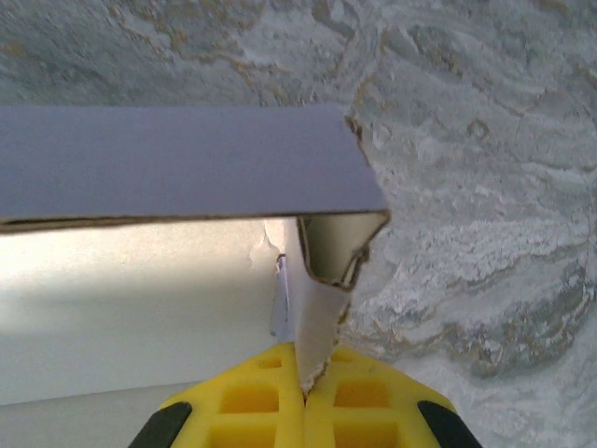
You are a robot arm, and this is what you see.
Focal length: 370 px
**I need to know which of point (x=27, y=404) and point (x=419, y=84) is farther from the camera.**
I'd go with point (x=419, y=84).

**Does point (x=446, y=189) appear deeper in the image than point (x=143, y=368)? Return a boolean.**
True

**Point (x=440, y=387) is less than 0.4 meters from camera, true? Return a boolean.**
True

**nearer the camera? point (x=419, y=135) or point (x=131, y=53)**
Point (x=131, y=53) is closer.

